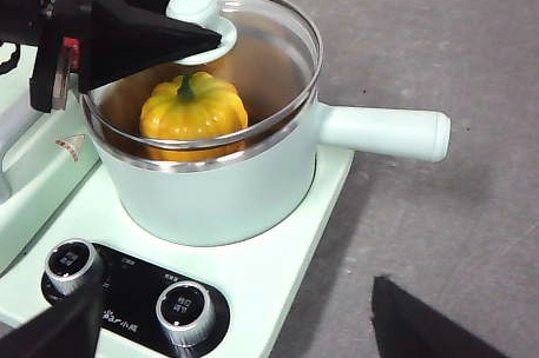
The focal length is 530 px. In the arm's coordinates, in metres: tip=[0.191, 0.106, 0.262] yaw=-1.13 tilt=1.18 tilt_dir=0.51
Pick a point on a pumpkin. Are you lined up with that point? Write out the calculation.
Pumpkin: pixel (192, 115)
Spot straight below the gripper: below the picture
Error right in the picture ≈ -0.052 m
Error up in the picture ≈ 0.230 m
Picture right, in the arm's axes = (cos(yaw), sin(yaw)) = (cos(-1.13), sin(-1.13)) = (0.427, -0.904)
Picture up, in the arm's axes = (-sin(yaw), cos(yaw)) = (0.904, 0.427)
Move = error right * picture right + error up * picture up = -0.052 * (0.427, -0.904) + 0.230 * (0.904, 0.427) = (0.186, 0.145) m
Goal = tip + move = (0.191, 0.106) + (0.186, 0.145) = (0.377, 0.251) m
Distance to move = sqrt(0.186^2 + 0.145^2) = 0.236 m
Lined up (within 0.02 m)? 0.236 >= 0.02, so no
